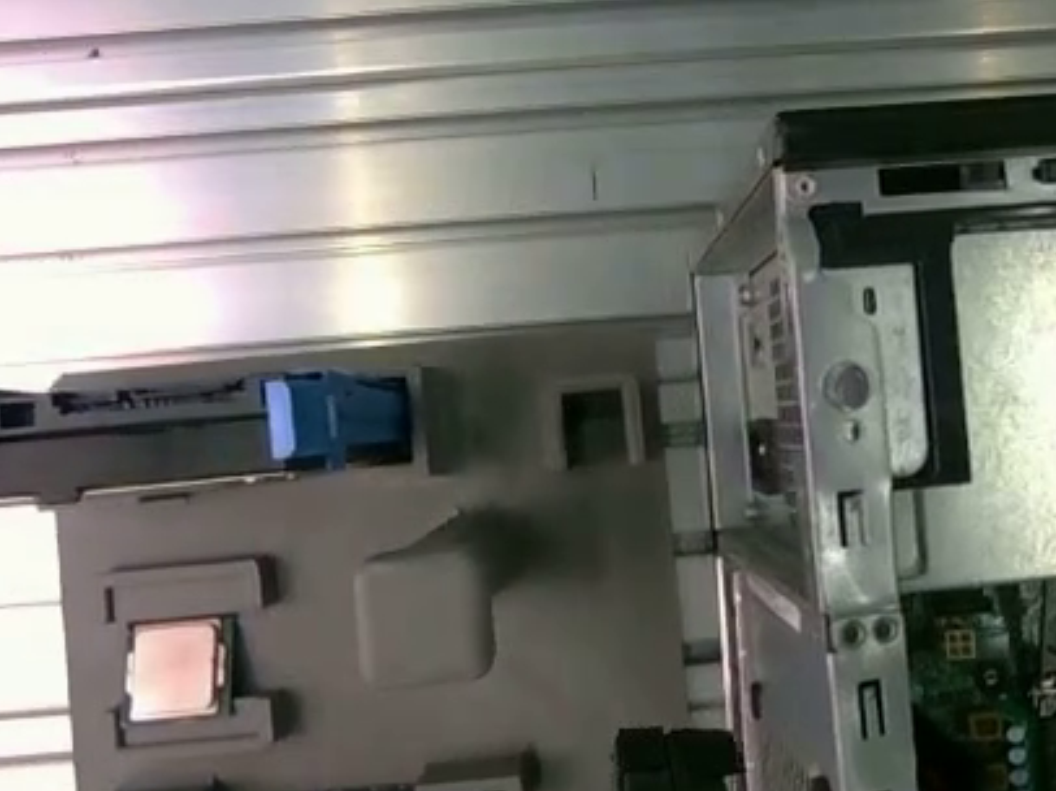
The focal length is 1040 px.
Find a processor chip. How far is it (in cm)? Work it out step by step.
Location: (178, 659)
Opposite edges: (128, 671), (230, 671)
Size in the image = 230 - 128 = 102 px
Physical size ≈ 3.5 cm
Distance = focal length * physical size / size in the image = 1040 * 3.5 / 102 = 35.7 cm
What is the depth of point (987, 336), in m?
0.222
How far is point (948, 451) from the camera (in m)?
0.211
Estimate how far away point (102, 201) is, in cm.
38.0
